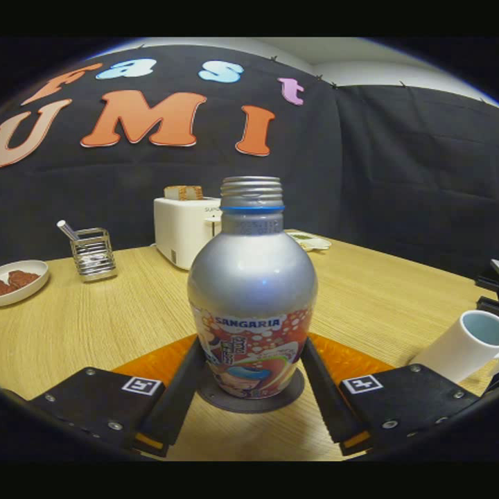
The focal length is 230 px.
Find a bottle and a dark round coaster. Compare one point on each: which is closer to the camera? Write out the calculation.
Bottle: at (251, 272), depth ~ 9.0 cm
Dark round coaster: at (248, 406), depth ~ 13.0 cm
Comparison: 9.0 < 13.0
Answer: bottle
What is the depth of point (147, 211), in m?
0.539
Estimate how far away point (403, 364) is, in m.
0.172
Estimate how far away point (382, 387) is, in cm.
6.2
